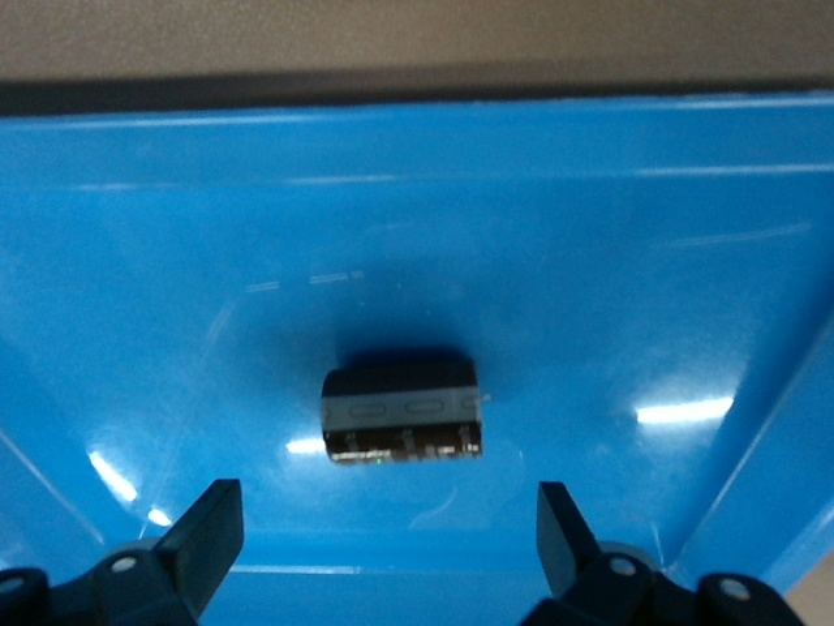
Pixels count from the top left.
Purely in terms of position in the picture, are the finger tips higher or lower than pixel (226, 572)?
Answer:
higher
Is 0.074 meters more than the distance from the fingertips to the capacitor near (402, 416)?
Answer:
yes
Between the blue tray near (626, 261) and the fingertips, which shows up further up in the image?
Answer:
the blue tray near (626, 261)
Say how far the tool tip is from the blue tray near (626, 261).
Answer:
10.6 centimeters
